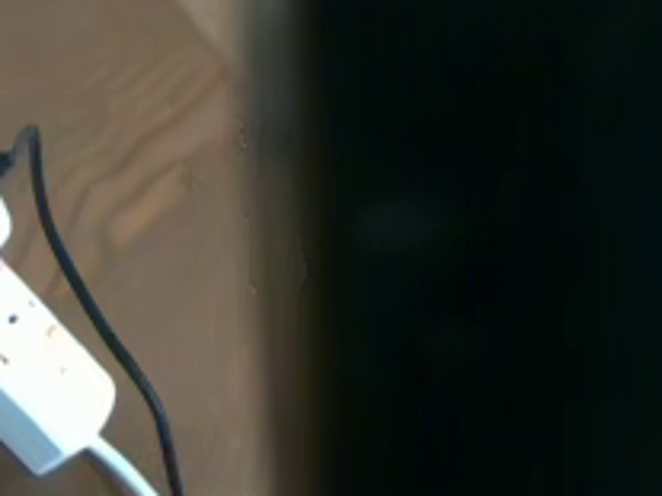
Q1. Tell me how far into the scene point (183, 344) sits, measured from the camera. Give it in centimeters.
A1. About 68.7 centimeters from the camera.

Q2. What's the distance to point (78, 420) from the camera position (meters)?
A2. Looks like 0.558 meters.

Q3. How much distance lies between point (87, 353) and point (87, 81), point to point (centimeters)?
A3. I'd say 21.9 centimeters.

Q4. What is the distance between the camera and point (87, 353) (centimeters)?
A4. Looks like 62.5 centimeters.

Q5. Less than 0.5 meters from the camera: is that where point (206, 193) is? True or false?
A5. false

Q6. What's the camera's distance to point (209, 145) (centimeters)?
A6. Depth: 82.6 centimeters.

